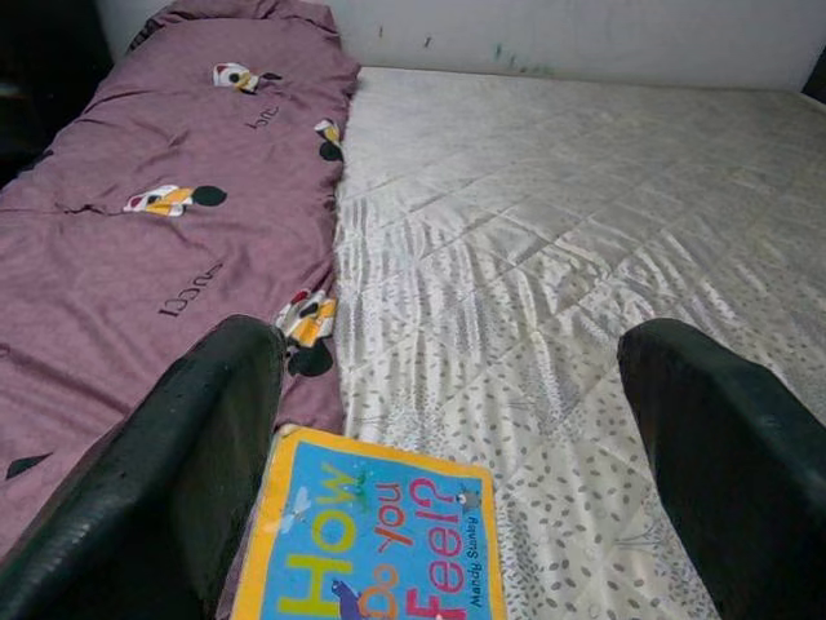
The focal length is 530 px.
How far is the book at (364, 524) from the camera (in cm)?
40.2
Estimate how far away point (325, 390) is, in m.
0.490
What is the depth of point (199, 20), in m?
1.130
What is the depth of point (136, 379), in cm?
47.7
